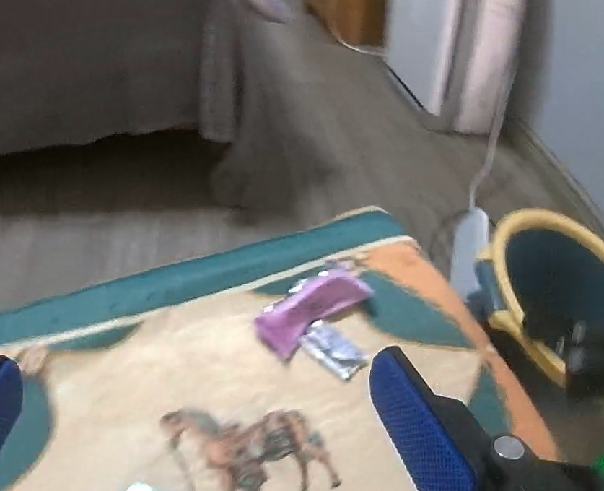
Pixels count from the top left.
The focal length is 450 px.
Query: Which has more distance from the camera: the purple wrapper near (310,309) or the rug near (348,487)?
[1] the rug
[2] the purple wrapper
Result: [2]
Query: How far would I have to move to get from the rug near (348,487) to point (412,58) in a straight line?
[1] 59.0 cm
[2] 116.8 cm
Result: [2]
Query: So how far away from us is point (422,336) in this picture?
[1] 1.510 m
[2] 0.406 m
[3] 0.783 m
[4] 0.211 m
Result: [2]
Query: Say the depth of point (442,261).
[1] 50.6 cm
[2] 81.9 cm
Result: [2]
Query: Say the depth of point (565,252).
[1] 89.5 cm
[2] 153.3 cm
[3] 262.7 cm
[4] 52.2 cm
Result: [4]
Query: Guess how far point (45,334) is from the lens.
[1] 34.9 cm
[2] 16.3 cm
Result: [1]
